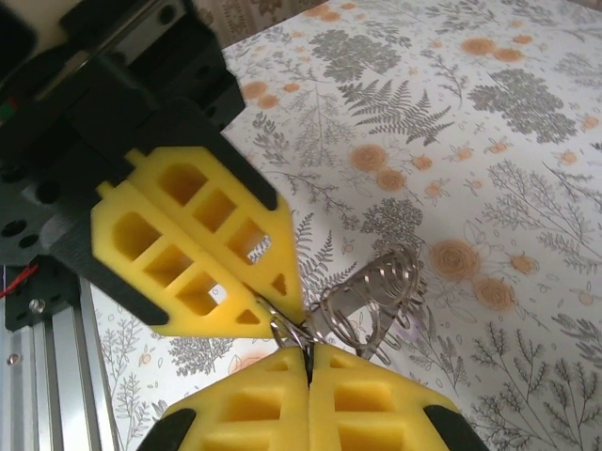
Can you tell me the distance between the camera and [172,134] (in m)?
0.09

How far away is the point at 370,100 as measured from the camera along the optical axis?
0.46 m

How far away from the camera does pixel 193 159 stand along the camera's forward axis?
95 mm

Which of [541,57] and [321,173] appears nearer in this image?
[321,173]

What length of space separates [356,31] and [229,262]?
0.56 metres

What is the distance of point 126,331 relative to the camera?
335 mm

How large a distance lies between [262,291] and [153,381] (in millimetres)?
255

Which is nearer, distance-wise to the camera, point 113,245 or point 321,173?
point 113,245

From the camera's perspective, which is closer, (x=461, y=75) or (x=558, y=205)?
(x=558, y=205)

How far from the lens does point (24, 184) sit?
0.307 feet

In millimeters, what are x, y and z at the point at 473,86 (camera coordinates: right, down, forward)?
(203, -166, 436)

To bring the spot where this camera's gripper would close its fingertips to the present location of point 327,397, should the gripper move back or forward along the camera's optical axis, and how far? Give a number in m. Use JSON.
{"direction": "back", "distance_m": 0.027}

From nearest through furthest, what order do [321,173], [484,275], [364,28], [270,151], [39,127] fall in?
[39,127]
[484,275]
[321,173]
[270,151]
[364,28]

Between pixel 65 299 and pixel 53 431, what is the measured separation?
11.7cm

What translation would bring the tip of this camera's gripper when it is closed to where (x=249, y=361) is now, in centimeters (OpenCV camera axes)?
(-4.5, 7.5, 20.5)

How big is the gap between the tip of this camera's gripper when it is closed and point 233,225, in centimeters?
4.1

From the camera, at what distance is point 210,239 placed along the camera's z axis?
98 millimetres

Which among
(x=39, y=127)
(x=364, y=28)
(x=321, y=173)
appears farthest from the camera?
(x=364, y=28)

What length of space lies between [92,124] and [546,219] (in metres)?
0.35

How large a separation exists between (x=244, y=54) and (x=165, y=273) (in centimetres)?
55.8

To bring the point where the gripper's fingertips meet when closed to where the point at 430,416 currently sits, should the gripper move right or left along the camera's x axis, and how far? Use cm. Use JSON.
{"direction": "right", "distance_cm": 2.0}

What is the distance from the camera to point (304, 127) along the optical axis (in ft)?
1.48

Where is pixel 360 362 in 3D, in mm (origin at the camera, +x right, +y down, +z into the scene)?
(12, 30, 80)

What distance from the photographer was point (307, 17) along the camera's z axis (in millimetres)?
610

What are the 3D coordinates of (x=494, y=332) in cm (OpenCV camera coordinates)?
(14.5, 8.1, 27.6)

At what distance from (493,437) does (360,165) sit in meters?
0.27

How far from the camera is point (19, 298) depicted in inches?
14.41
